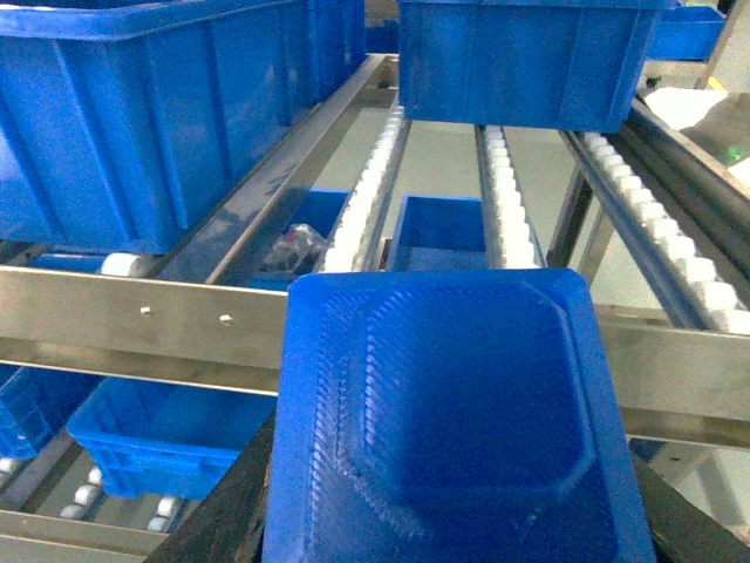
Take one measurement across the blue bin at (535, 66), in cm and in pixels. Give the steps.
Real size ~ 31.5 cm
Edges: (400, 66), (642, 66)
Apparent size = 642 - 400 = 242 px
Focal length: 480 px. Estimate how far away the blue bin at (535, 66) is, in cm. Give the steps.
Depth = focal length * real size / apparent size = 480 * 31.5 / 242 = 62.5 cm
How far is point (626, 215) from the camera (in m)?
0.514
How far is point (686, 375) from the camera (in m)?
0.297
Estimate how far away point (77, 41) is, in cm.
28.7
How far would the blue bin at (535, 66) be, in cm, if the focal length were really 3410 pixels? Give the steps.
Depth = focal length * real size / apparent size = 3410 * 31.5 / 242 = 443.9 cm
